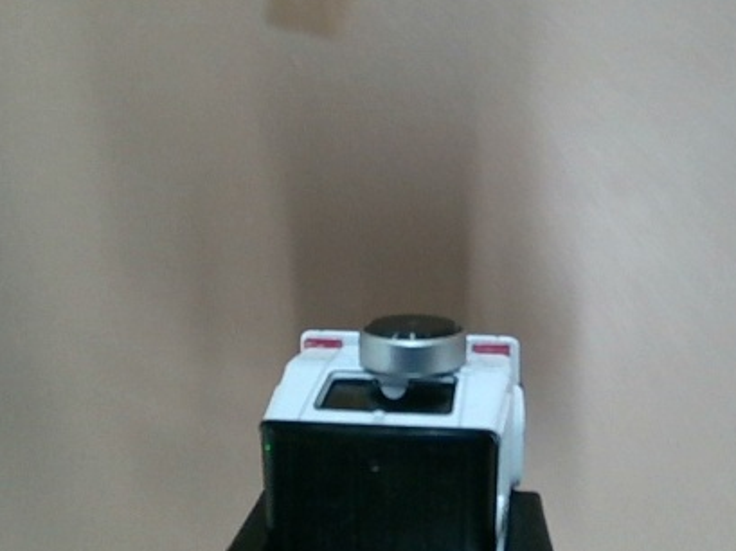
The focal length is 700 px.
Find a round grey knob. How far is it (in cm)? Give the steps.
Position in the image: (400, 346)
Edge pixels: (360, 347), (465, 347)
Span in the image = 465 - 360 = 105 px
Physical span: about 2.1 cm
Distance = focal length * physical span / span in the image = 700 * 2.1 / 105 = 14.0 cm
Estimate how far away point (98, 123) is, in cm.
21.2
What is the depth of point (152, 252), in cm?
21.8
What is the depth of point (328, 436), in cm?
12.4
